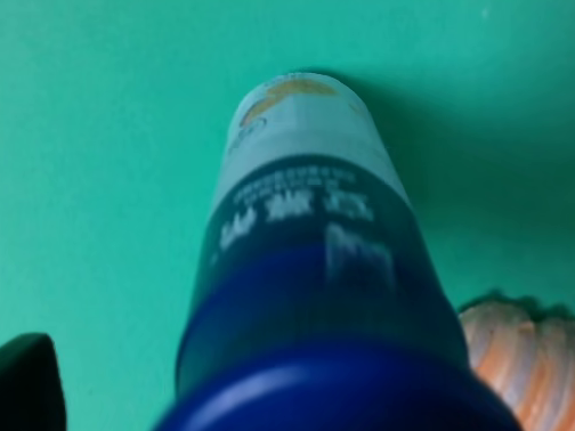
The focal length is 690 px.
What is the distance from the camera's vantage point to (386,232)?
11.5 centimetres

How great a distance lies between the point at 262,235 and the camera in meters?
0.11

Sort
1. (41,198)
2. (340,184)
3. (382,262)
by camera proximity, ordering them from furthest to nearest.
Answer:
(41,198), (340,184), (382,262)

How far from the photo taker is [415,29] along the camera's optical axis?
0.769ft

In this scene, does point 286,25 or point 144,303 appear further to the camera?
point 144,303

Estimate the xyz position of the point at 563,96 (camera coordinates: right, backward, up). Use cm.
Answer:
(9.8, -24.2, 4.2)

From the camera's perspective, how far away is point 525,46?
0.24 metres

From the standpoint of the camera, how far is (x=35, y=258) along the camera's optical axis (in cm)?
26.5

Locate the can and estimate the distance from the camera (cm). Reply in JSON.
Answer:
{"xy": [312, 307], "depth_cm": 9.1}

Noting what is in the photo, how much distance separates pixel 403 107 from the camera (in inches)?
9.61

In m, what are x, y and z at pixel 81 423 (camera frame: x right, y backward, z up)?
(-0.084, -0.291, -0.085)

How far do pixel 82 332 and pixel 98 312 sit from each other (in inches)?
0.43

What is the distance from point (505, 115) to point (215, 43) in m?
0.10

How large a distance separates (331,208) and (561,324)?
185 millimetres

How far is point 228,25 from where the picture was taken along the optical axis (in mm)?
234

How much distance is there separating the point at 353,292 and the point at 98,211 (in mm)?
181

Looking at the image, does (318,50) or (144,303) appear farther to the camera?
(144,303)

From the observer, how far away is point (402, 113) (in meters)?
0.24
